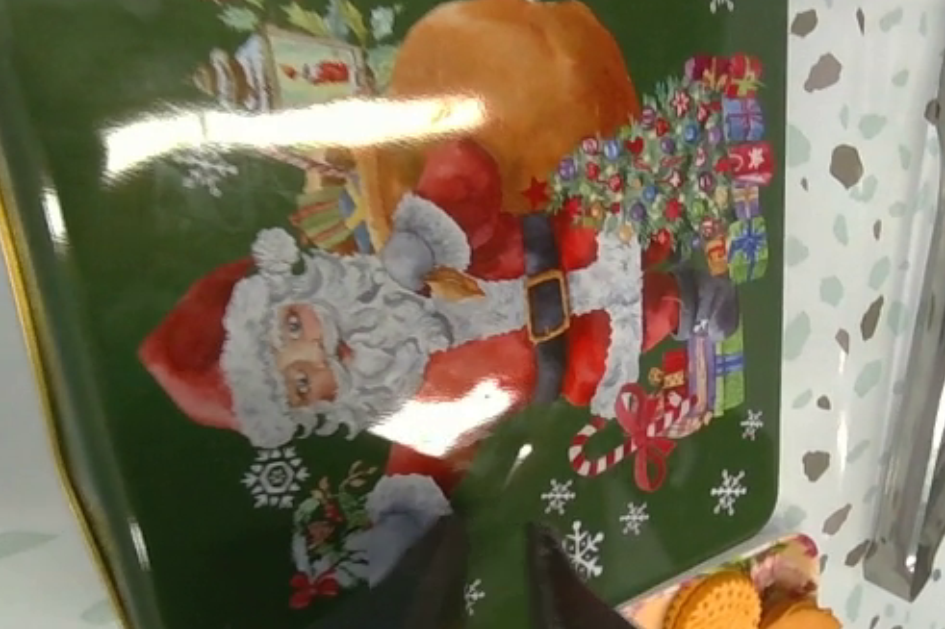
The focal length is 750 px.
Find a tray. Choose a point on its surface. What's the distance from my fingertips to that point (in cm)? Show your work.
Where the fingertips would meet: pixel (494, 532), depth: about 14.8 cm
Tray: pixel (393, 237), depth: about 13.9 cm
Forward = object depth - fingertip depth = 13.9 - 14.8 = -0.9 cm
Right of the fingertips: about -1.8 cm
Down from the fingertips: about -5.6 cm
Total distance = sqrt(forward^2 + right^2 + down^2) = sqrt((-0.9)^2 + (-1.8)^2 + (-5.6)^2) = 6.0 cm
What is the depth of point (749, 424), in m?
0.205
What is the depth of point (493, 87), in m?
0.143
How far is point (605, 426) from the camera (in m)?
0.176
